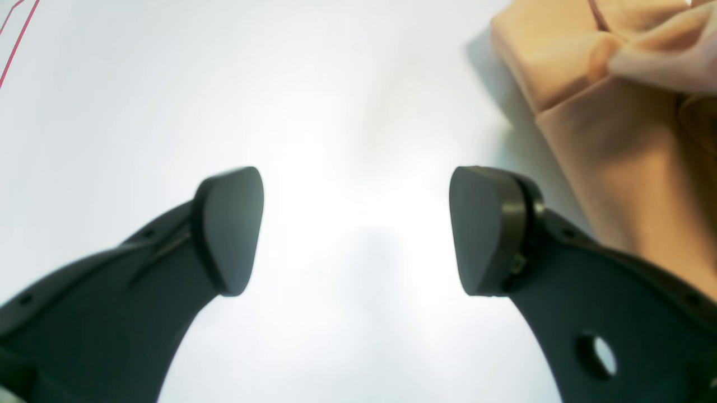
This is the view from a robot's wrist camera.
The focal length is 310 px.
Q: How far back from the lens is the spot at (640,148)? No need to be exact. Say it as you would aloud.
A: one hundred forty-three millimetres
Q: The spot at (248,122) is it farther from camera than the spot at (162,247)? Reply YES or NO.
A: YES
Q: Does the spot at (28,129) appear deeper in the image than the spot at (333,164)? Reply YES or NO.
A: YES
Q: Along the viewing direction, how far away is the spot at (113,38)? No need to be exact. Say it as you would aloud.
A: two hundred fifty-one millimetres
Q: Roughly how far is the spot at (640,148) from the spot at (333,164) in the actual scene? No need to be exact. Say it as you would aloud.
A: one hundred fifty-four millimetres
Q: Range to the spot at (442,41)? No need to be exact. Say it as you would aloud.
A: one hundred eighty-six millimetres
